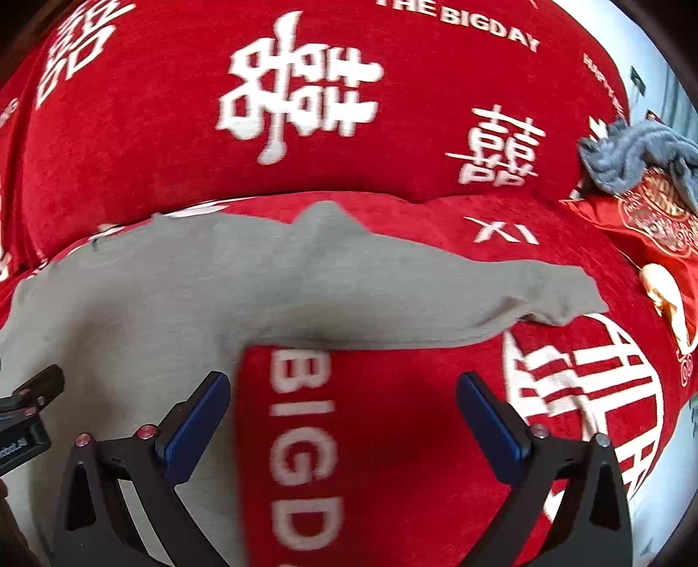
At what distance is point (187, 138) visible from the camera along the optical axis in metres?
0.245

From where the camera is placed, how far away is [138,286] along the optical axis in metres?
0.201

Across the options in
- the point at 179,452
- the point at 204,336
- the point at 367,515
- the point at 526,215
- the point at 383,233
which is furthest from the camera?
the point at 526,215

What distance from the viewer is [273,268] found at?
21.1 cm

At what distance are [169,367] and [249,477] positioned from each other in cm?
8.8

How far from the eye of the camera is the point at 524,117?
0.941 feet

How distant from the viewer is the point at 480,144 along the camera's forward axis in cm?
32.4

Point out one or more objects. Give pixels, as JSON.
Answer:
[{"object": "crumpled blue-grey fleecy garment", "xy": [632, 153]}]

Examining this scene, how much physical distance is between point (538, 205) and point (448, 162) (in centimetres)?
20.8

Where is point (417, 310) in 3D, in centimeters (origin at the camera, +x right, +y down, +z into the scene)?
(5.7, 1.0, 20.0)

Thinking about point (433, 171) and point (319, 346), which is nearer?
point (319, 346)

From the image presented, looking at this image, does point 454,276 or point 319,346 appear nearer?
point 319,346

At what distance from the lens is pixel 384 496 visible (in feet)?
0.373

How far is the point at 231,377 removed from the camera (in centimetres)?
15.5

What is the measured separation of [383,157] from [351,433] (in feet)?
1.075

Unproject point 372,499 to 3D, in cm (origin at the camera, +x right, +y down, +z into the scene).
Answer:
(1.6, 10.7, 11.3)

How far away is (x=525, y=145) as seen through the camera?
0.317m

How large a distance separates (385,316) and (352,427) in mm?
83
